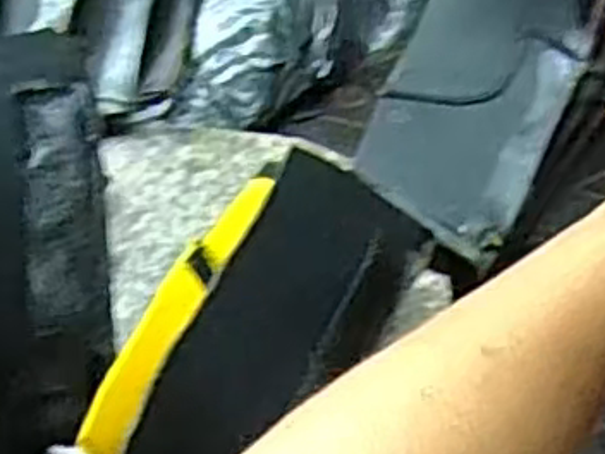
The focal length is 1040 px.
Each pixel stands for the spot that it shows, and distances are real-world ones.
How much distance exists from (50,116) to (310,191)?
9.9cm

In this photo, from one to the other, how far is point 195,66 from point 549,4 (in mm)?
175

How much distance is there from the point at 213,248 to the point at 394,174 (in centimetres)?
12.3

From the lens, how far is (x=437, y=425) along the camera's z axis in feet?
0.810

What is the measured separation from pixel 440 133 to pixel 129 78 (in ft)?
0.511

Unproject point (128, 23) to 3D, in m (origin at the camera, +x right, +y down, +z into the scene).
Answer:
(-0.088, -0.103, 0.537)

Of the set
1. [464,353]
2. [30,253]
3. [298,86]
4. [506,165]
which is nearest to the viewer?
[464,353]

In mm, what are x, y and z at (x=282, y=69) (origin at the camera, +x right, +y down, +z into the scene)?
(-10, -80, 534)

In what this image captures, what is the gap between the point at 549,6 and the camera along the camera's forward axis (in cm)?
50.1

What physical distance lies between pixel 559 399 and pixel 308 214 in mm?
144

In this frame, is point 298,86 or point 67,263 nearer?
point 67,263

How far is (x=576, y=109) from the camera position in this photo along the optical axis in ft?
1.632

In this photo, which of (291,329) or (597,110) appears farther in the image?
(597,110)

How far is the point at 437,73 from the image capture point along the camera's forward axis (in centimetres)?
49.6

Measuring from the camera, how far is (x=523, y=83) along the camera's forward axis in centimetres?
48.9

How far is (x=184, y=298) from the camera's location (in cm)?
35.9

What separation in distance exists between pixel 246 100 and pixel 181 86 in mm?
33

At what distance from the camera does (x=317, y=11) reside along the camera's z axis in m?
0.548

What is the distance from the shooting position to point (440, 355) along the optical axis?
0.885 ft

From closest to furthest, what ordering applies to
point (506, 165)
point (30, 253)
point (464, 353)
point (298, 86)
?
point (464, 353) < point (30, 253) < point (506, 165) < point (298, 86)

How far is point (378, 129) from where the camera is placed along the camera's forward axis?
0.484 meters

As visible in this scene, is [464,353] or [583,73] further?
[583,73]

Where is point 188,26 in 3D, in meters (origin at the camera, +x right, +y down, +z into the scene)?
(-0.058, -0.102, 0.539)
